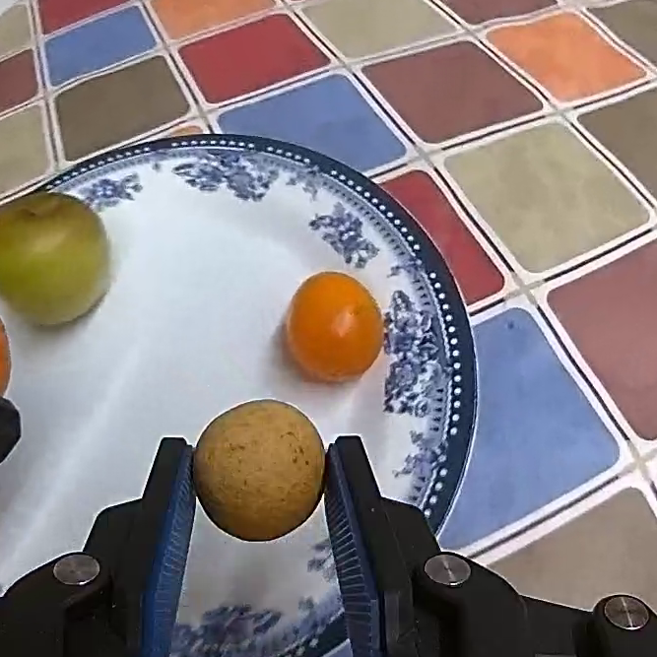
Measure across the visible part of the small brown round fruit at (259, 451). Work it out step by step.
Real size ~ 2.7 cm
Edges: (259, 401), (259, 540)
Apparent size = 540 - 401 = 139 px
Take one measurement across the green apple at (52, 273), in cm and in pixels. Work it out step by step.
Real size ~ 4.8 cm
Edges: (27, 196), (69, 321)
Apparent size = sqrt((69 - 27)**2 + (321 - 196)**2) = 132 px
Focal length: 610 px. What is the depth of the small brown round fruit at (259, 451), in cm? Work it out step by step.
Distance from the camera = focal length * real size / apparent size = 610 * 2.7 / 139 = 11.8 cm
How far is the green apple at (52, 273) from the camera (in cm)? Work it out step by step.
Distance from the camera = focal length * real size / apparent size = 610 * 4.8 / 132 = 22.2 cm
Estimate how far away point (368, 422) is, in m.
0.182
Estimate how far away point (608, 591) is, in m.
0.144
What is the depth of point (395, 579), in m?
0.075
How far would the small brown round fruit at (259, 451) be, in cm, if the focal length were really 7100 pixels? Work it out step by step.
Distance from the camera = focal length * real size / apparent size = 7100 * 2.7 / 139 = 137.9 cm
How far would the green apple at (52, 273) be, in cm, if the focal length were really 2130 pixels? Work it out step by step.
Distance from the camera = focal length * real size / apparent size = 2130 * 4.8 / 132 = 77.5 cm
